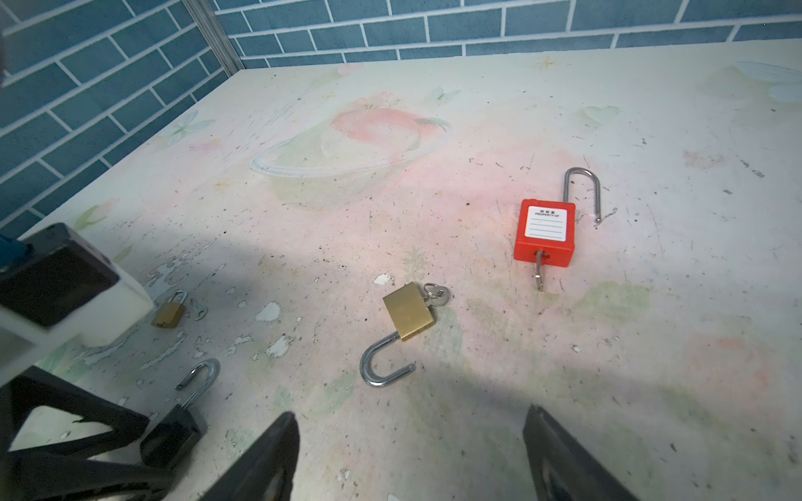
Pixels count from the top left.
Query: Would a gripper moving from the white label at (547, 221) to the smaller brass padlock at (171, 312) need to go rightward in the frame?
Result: No
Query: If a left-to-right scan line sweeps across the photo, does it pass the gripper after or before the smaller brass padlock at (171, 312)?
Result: After
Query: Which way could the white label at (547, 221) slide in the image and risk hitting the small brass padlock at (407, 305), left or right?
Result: Left
